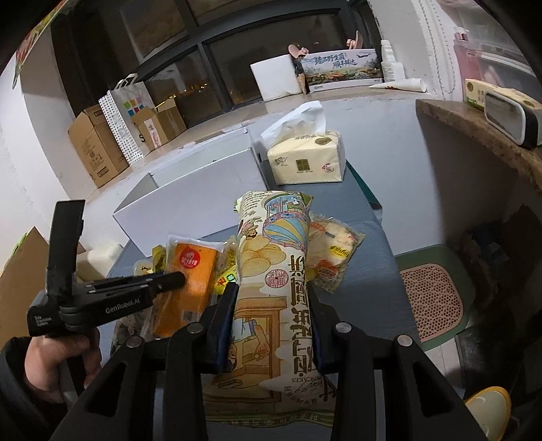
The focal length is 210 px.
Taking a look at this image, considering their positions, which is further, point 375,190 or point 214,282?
point 375,190

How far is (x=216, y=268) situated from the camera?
0.246m

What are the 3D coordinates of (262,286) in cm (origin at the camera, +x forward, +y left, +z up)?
(9.2, 0.2, -2.3)

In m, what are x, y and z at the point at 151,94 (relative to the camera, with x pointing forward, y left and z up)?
(0.835, 0.645, 0.785)

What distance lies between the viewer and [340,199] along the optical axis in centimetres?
32.3

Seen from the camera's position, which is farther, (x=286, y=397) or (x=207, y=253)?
(x=207, y=253)

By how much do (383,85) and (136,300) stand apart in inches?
29.84

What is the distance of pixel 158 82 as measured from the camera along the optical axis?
31.18 inches

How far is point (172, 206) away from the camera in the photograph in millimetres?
320

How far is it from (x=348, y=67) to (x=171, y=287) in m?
0.842

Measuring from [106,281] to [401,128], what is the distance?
0.676 meters

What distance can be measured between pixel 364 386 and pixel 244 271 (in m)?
0.077

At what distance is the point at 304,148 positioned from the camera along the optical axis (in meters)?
0.337

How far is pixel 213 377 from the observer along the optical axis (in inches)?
2.71

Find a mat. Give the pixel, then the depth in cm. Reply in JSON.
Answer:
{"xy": [433, 299], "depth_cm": 61.4}

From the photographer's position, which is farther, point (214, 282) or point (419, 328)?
point (419, 328)

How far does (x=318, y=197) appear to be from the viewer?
0.345 metres

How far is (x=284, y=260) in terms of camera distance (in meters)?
0.102
